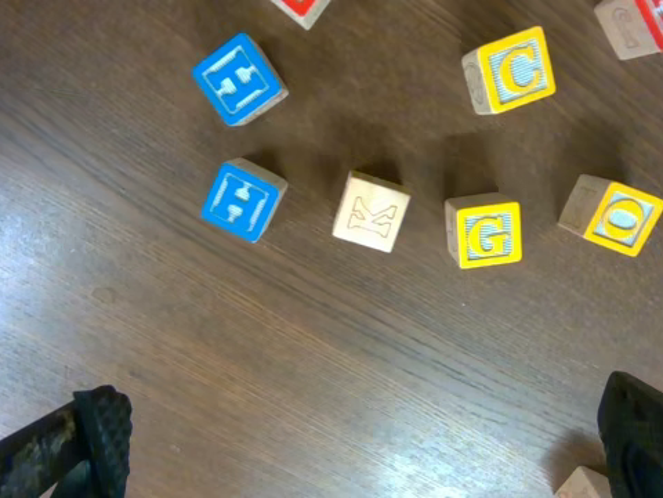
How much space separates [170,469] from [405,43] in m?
0.298

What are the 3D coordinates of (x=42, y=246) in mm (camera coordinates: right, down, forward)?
(-164, -1, 261)

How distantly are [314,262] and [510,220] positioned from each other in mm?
107

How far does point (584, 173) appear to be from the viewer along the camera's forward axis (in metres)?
0.235

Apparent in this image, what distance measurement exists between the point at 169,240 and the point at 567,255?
225mm

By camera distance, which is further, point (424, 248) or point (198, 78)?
point (424, 248)

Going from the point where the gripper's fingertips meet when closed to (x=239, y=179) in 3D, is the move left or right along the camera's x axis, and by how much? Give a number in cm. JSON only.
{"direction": "left", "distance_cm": 4.6}

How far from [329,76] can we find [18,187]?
0.180m

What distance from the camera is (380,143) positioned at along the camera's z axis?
236mm

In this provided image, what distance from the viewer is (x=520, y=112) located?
0.229 m

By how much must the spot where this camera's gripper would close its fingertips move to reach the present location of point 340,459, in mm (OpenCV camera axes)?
(3, 104, 197)

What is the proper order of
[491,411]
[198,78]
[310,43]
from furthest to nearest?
[491,411] → [310,43] → [198,78]

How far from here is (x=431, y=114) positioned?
23.1cm

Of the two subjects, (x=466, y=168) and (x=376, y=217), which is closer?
(x=376, y=217)

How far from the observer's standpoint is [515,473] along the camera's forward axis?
28.9cm

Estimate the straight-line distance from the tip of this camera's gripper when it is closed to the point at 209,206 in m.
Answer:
0.148

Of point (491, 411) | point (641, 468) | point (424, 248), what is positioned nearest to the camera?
point (641, 468)

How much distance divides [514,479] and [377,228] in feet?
0.667

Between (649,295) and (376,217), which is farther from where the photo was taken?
(649,295)

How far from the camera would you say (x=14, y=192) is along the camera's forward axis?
0.831 feet

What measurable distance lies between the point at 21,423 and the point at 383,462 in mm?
235

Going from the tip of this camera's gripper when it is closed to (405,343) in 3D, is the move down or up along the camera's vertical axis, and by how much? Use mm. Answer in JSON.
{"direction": "down", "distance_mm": 23}

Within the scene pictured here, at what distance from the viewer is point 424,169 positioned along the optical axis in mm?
238

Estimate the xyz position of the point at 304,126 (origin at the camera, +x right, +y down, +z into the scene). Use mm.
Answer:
(-14, -64, 236)

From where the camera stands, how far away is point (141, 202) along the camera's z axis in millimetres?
251

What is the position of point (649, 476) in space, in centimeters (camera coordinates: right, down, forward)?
(5.8, 4.1, 7.8)

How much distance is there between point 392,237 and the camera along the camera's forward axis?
0.218 meters
